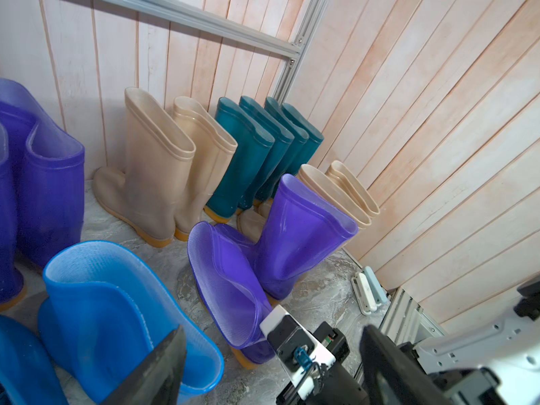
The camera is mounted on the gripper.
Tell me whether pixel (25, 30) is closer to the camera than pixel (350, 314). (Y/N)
Y
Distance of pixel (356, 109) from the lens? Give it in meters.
0.707
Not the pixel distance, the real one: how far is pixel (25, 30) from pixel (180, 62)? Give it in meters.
0.259
